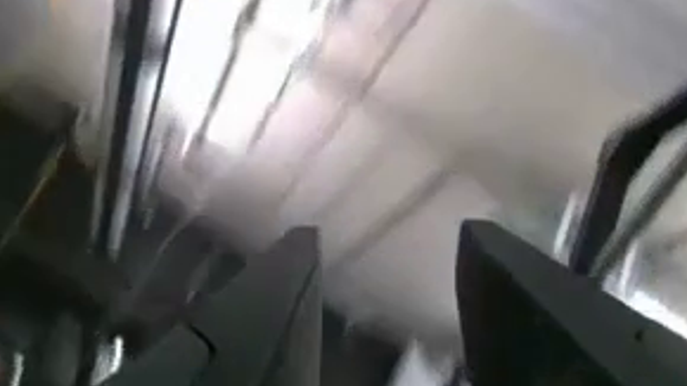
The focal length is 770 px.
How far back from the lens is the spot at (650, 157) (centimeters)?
105cm
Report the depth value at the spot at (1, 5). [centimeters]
303cm
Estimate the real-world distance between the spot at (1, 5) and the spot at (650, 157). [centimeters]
278cm
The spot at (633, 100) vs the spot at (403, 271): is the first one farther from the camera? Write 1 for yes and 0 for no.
0
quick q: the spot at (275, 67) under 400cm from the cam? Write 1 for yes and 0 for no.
1
